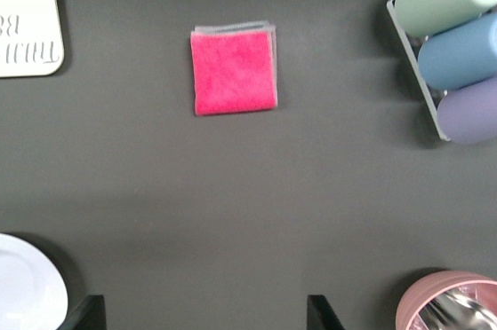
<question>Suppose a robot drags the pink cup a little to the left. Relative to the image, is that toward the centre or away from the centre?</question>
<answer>Toward the centre</answer>
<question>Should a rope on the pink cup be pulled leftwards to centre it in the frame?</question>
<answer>Yes</answer>
